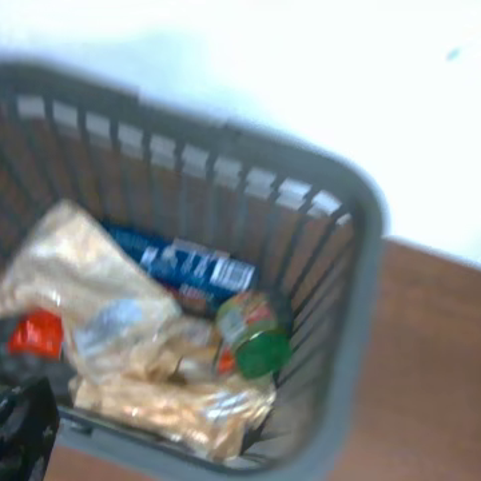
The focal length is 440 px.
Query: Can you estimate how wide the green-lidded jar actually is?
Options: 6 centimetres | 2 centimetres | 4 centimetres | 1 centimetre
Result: 6 centimetres
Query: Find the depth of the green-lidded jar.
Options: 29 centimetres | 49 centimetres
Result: 49 centimetres
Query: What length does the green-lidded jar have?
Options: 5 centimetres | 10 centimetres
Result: 10 centimetres
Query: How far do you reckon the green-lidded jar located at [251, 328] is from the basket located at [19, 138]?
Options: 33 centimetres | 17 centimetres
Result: 33 centimetres
